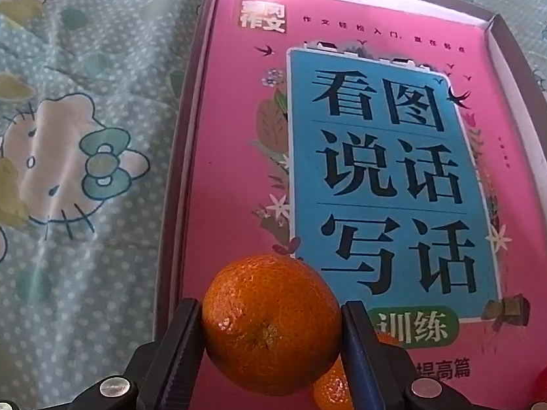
Q: Is it true that the pink book is closer to the camera than the orange mandarin at pixel column 271, row 324?
A. no
B. yes
A: A
Q: Scanning upward from the bottom edge of the image, which of the pink book or the orange mandarin at pixel column 271, row 324 do you hit first?
A. the orange mandarin
B. the pink book
A: A
